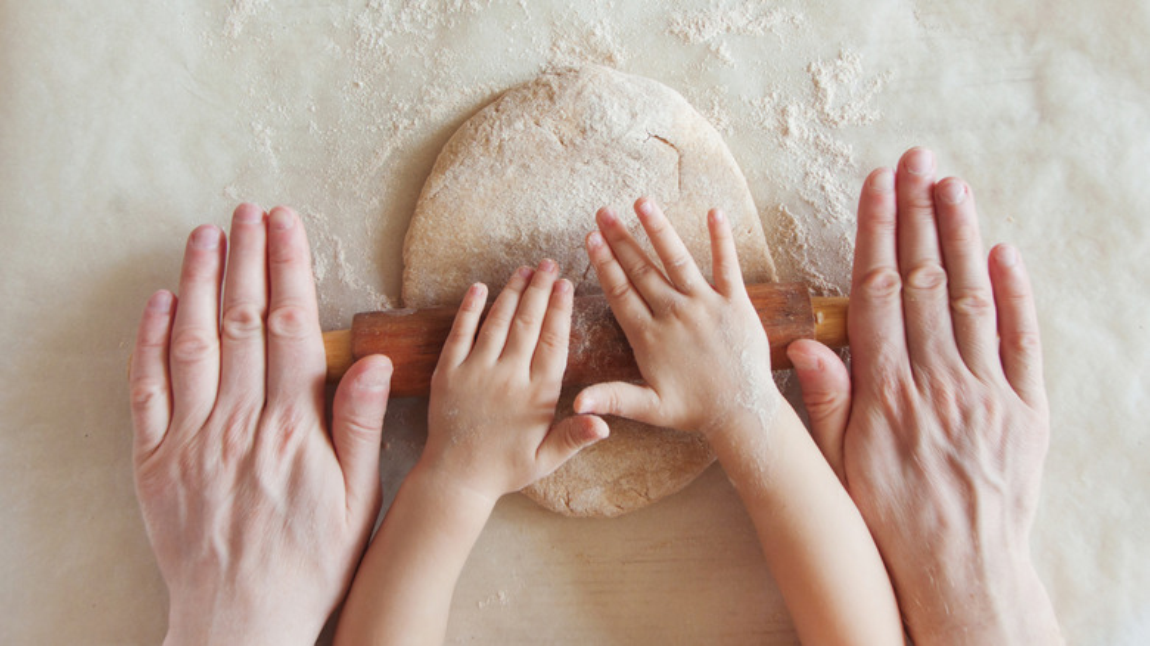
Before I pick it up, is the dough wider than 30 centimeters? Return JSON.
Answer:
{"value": false}
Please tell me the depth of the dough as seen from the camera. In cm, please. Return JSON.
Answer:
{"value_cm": 40.2}
